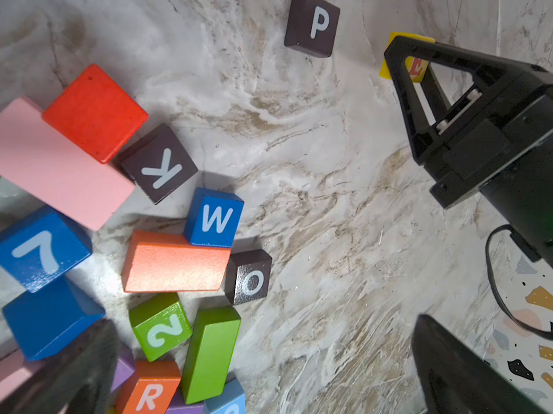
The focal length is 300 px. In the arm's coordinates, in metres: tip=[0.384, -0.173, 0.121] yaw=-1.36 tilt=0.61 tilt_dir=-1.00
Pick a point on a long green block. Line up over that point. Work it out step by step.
Long green block: pixel (216, 323)
Where the gripper would land: (171, 212)
Error right in the image ≈ 0.020 m
Error up in the image ≈ -0.077 m
Image right, in the arm's axes = (cos(yaw), sin(yaw)) = (cos(-1.36), sin(-1.36)) = (0.209, -0.978)
Image up, in the arm's axes = (-sin(yaw), cos(yaw)) = (0.978, 0.209)
Move = error right × image right + error up × image up = 0.020 × (0.209, -0.978) + (-0.077) × (0.978, 0.209) = (-0.071, -0.036) m
Target = tip + move = (0.384, -0.173) + (-0.071, -0.036) = (0.313, -0.209) m
Distance to move = √((-0.071)² + (-0.036)²) = 0.080 m
Lined up already (within 0.02 m)? 0.080 ≥ 0.02, so no
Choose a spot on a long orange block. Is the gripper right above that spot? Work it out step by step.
Long orange block: pixel (166, 265)
Where the gripper would land: (171, 212)
Error right in the image ≈ -0.008 m
Error up in the image ≈ -0.024 m
Image right, in the arm's axes = (cos(yaw), sin(yaw)) = (cos(-1.36), sin(-1.36)) = (0.209, -0.978)
Image up, in the arm's axes = (-sin(yaw), cos(yaw)) = (0.978, 0.209)
Move = error right × image right + error up × image up = -0.008 × (0.209, -0.978) + (-0.024) × (0.978, 0.209) = (-0.025, 0.003) m
Target = tip + move = (0.384, -0.173) + (-0.025, 0.003) = (0.359, -0.170) m
Distance to move = √((-0.025)² + 0.003²) = 0.025 m
Lined up (within 0.02 m)? 0.025 ≥ 0.02, so no
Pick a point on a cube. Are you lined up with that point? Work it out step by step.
Cube: pixel (157, 163)
Where the gripper would land: (171, 212)
Error right in the image ≈ -0.008 m
Error up in the image ≈ 0.034 m
Image right, in the arm's axes = (cos(yaw), sin(yaw)) = (cos(-1.36), sin(-1.36)) = (0.209, -0.978)
Image up, in the arm's axes = (-sin(yaw), cos(yaw)) = (0.978, 0.209)
Move = error right × image right + error up × image up = -0.008 × (0.209, -0.978) + 0.034 × (0.978, 0.209) = (0.032, 0.015) m
Target = tip + move = (0.384, -0.173) + (0.032, 0.015) = (0.416, -0.158) m
Distance to move = √(0.032² + 0.015²) = 0.035 m
Lined up (within 0.02 m)? 0.035 ≥ 0.02, so no
